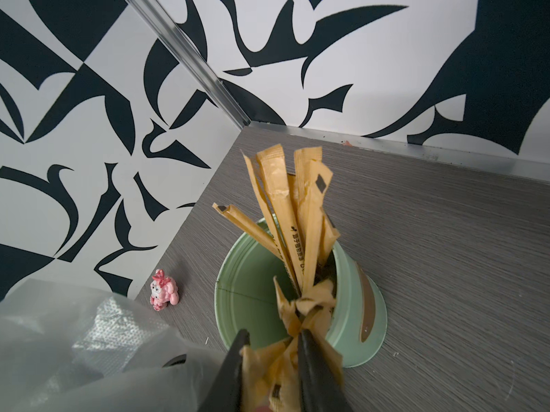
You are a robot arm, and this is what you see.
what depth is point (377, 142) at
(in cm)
That's 37.4 cm.
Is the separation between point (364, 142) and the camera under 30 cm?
No.
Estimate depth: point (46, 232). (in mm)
443 mm or so.
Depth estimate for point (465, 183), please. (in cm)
Looks like 27.1 cm.
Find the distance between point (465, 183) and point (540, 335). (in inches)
Close to 5.9 in.
